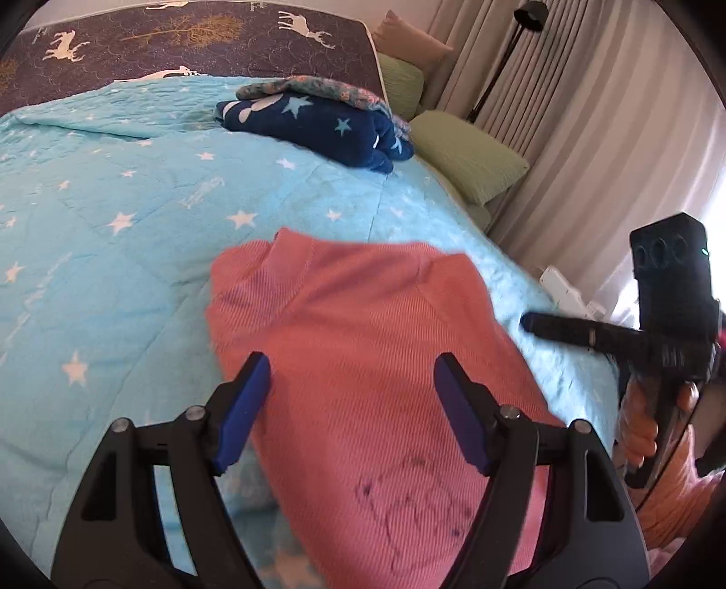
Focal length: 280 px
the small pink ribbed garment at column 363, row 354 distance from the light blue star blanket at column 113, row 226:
230 mm
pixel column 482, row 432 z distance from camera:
66 mm
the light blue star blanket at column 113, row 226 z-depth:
172 mm
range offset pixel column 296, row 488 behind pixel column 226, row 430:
24 mm
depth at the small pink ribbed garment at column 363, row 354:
143 mm
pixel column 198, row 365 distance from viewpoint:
133 mm
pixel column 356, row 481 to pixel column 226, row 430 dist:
61 mm
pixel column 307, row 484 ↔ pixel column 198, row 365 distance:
86 mm
